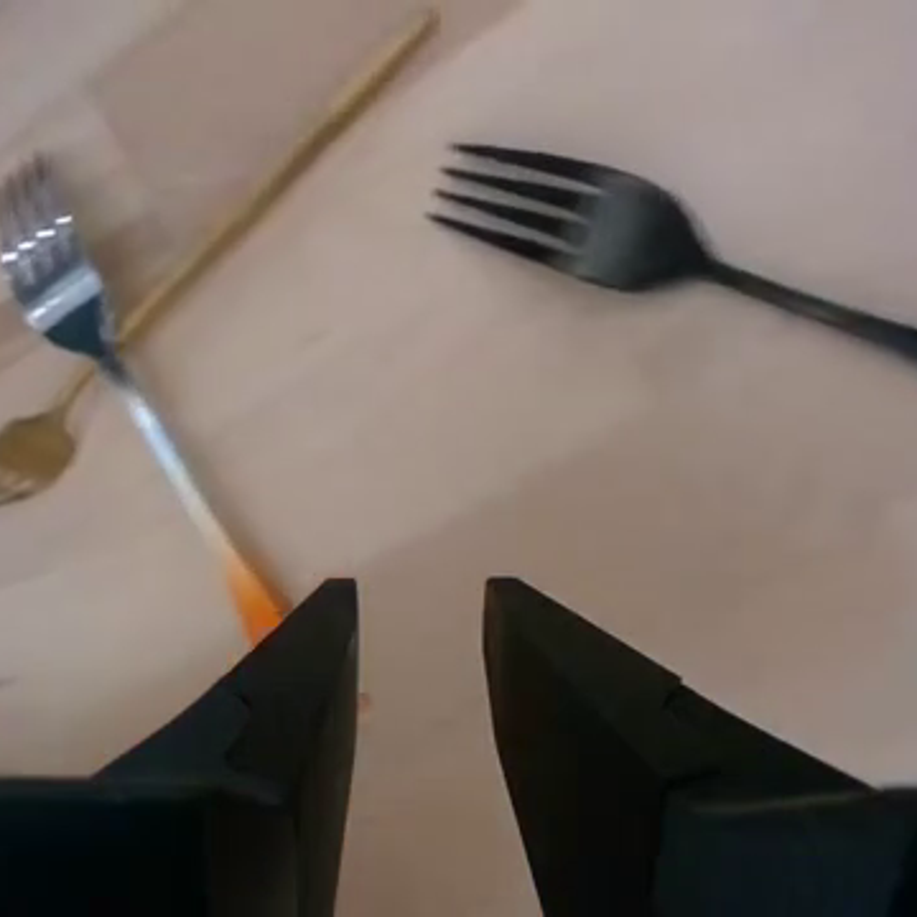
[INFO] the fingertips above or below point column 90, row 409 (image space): below
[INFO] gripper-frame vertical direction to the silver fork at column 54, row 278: up
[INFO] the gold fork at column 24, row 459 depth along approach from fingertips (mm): 121
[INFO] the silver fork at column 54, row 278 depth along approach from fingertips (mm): 125
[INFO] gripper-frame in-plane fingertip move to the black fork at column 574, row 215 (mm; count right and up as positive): [42, 46]
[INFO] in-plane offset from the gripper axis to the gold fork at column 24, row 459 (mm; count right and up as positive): [-99, -22]
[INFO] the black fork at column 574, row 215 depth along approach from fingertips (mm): 96
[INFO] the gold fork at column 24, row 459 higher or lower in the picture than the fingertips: higher
